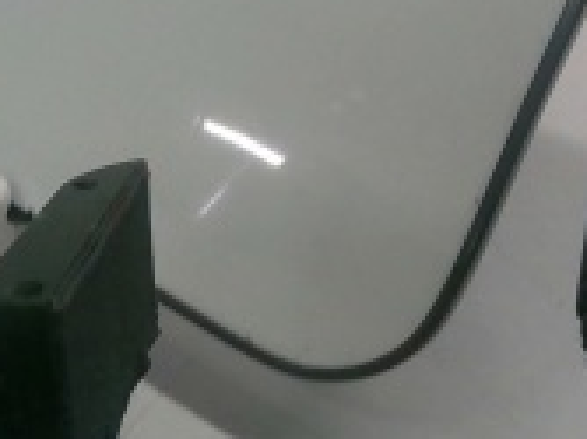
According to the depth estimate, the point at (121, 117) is 183 mm from the camera.
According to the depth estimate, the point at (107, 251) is 82 mm from the camera.
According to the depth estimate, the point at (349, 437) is 186 mm from the camera.
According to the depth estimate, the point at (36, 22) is 193 mm from the camera.
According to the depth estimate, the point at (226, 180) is 172 mm from the camera.
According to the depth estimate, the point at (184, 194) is 176 mm from the camera.
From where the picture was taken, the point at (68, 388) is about 72 mm away.
